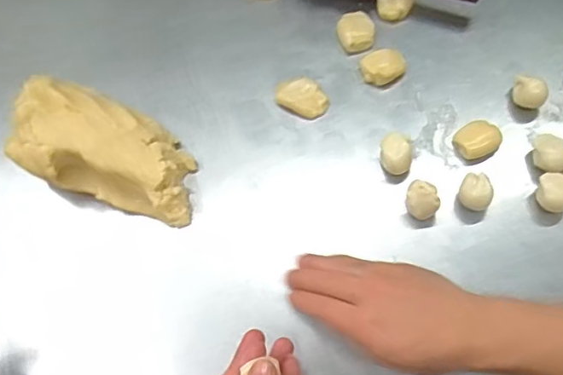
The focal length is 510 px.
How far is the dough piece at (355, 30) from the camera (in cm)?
54.0
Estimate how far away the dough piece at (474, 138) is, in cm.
49.8
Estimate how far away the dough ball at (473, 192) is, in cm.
47.4
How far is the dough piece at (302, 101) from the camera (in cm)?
51.7
